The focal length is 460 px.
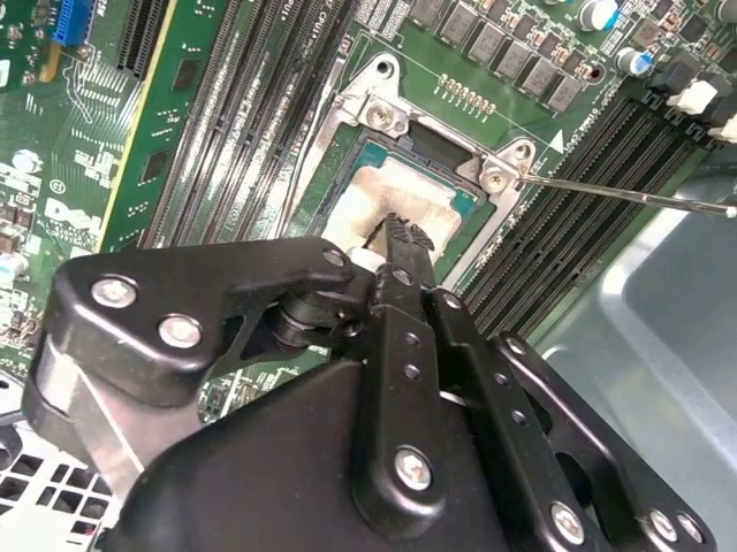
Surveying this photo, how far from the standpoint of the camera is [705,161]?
16.5 centimetres

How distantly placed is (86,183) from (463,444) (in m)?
0.152

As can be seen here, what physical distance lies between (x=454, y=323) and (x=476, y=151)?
0.066 m

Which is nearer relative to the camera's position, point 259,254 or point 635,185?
point 259,254

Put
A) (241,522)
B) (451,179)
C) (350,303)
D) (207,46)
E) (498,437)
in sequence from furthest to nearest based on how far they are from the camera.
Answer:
1. (451,179)
2. (207,46)
3. (350,303)
4. (498,437)
5. (241,522)

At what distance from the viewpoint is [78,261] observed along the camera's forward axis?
70 mm

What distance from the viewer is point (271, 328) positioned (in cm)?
10.9

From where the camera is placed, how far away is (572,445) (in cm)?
10.1

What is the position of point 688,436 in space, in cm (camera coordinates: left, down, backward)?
(-9.7, 4.9, -13.6)

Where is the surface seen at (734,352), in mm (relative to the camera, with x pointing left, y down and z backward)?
(-110, 24, -135)

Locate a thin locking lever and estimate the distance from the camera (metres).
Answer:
[621,192], 0.120 metres

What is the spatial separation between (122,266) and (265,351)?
0.040 metres

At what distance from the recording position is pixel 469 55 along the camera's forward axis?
14.0 cm

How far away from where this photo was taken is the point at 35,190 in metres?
0.159

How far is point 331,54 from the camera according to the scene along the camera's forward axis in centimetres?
14.0

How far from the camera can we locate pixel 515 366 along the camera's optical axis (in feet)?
0.368

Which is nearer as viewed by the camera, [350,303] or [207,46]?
[350,303]

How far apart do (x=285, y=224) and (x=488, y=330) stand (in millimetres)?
99
